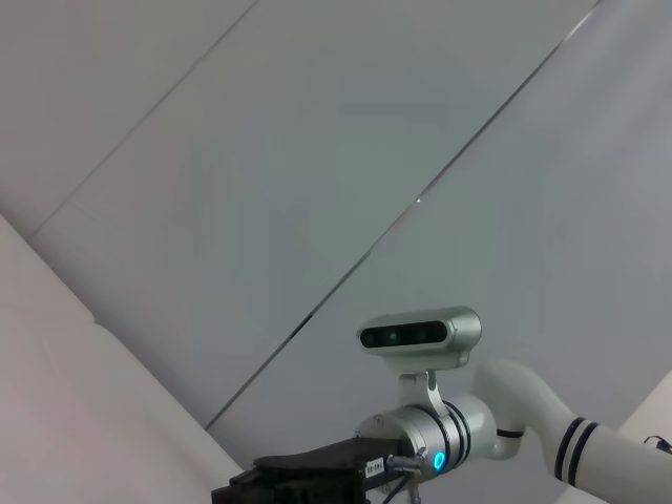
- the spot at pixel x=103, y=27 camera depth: 0.99 meters
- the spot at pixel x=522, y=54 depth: 0.89 meters
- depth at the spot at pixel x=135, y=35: 0.98 meters
